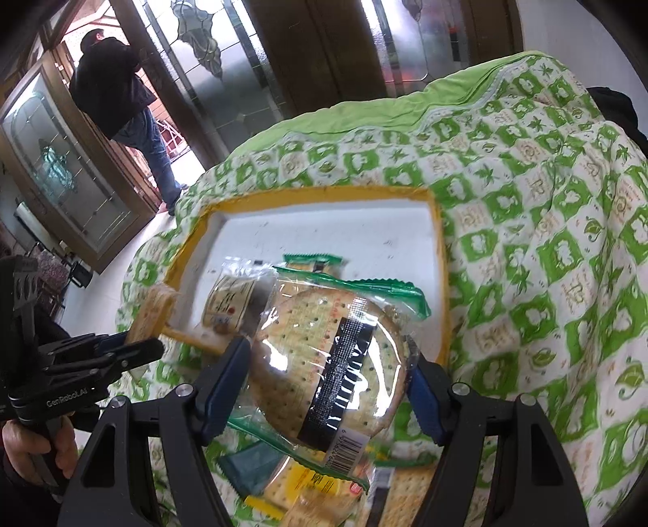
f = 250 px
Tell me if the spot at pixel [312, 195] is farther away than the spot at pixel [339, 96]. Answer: No.
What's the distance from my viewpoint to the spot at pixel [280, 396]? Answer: 99 millimeters.
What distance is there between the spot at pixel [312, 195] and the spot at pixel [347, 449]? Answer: 260 millimeters.
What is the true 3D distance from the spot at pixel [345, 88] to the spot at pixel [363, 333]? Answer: 1016 millimeters.
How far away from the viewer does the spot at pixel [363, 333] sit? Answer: 97 millimeters.
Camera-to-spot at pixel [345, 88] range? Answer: 782 millimeters.
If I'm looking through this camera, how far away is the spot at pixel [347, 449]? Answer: 80 millimeters.
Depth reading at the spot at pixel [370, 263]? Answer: 248 millimeters.
